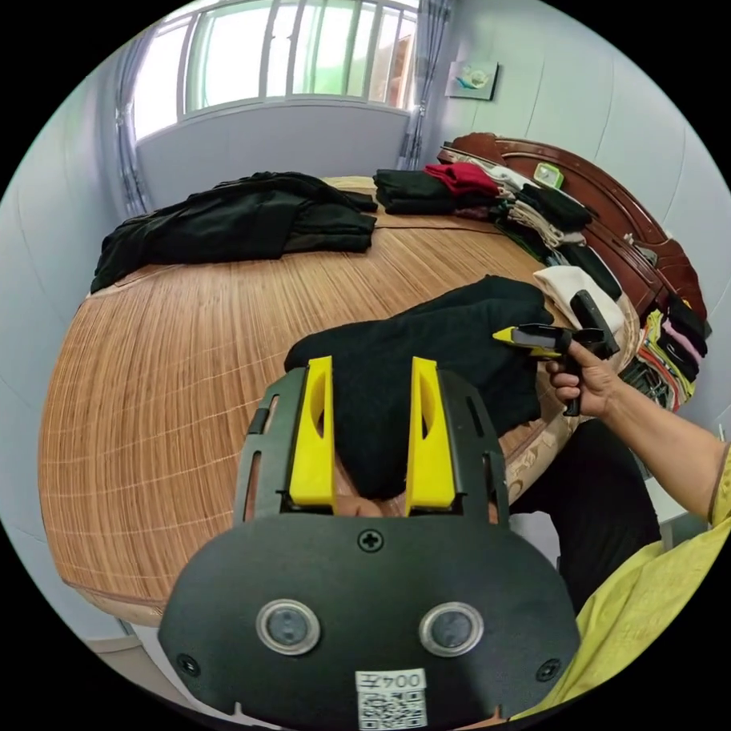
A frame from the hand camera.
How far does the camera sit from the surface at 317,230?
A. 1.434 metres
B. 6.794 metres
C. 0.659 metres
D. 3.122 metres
C
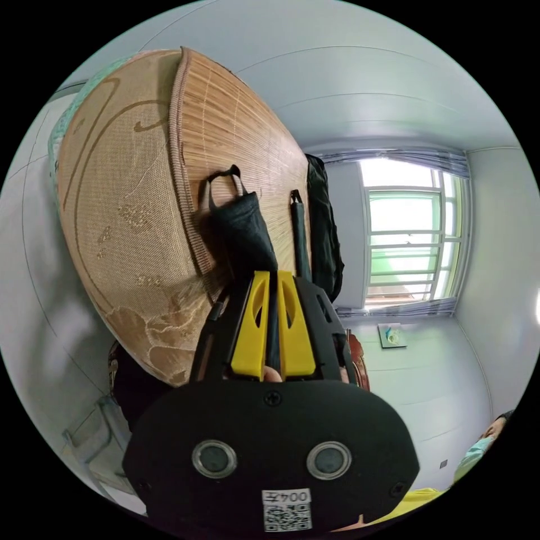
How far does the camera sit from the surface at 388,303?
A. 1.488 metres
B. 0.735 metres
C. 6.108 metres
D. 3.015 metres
D
